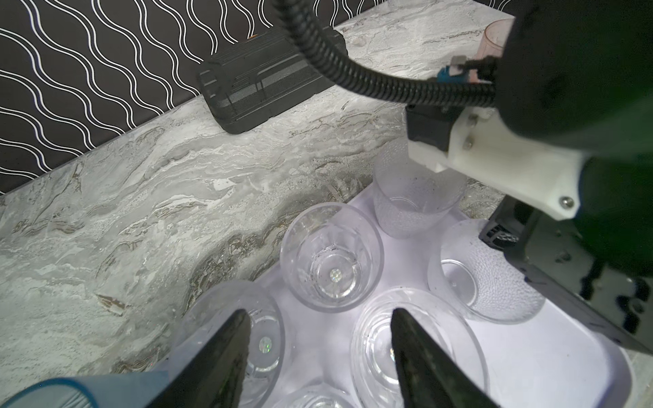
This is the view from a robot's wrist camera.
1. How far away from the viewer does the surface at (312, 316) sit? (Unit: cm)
24.3 centimeters.
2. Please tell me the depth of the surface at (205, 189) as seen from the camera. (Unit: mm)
343 millimeters.
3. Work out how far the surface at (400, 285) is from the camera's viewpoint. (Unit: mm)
247 millimeters.
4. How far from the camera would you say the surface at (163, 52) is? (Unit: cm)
42.1 centimeters.
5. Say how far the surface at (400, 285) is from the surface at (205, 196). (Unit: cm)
28.5 centimeters.
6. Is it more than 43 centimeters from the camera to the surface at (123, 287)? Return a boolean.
False
